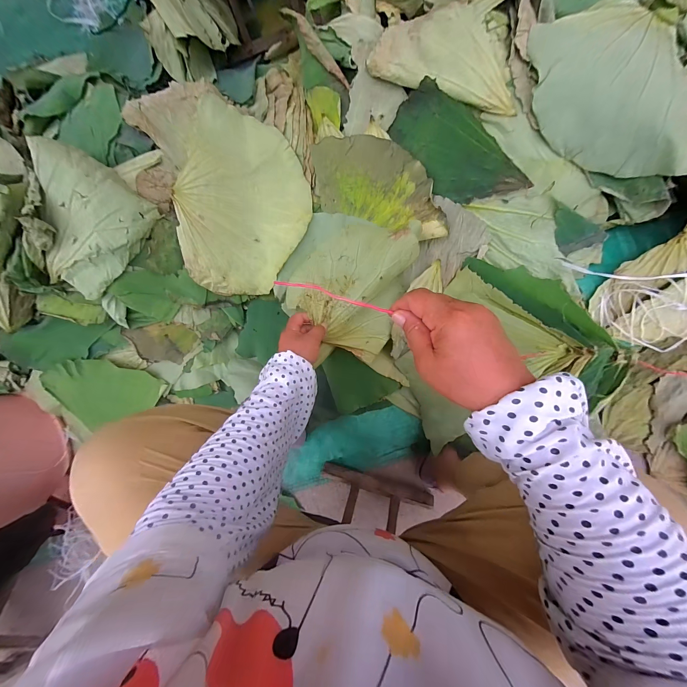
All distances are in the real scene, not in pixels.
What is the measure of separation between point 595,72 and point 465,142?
0.793ft

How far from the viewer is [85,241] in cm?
58.8

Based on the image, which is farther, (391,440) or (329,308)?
(391,440)

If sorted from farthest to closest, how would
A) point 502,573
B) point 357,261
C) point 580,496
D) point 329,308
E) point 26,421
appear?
point 26,421 > point 357,261 > point 329,308 > point 502,573 > point 580,496

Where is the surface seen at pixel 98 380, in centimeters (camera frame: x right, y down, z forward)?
(-65.7, 10.0, 77.7)

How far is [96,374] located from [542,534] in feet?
3.220

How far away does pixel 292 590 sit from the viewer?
9.33 inches

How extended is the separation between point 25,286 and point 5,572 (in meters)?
0.709

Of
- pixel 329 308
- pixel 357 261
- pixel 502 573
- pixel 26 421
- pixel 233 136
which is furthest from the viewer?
pixel 26 421

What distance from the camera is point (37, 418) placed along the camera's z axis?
2.837ft

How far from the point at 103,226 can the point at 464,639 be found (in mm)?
797

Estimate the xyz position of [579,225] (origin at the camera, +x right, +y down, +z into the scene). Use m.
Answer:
(0.552, -0.277, 0.676)

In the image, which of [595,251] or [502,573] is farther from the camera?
[595,251]

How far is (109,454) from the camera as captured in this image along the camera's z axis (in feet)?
1.162

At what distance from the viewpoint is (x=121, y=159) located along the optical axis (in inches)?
25.70

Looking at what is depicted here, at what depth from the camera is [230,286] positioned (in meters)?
0.700

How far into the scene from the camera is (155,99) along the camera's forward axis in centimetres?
63.4

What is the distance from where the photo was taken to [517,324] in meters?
0.526

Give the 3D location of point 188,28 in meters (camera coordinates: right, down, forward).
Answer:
(-0.381, -0.775, 0.712)

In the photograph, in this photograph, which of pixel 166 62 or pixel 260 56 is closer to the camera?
pixel 166 62

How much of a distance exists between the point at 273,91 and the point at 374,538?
3.270ft

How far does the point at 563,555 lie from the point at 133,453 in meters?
0.461

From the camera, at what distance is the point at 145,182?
2.016ft
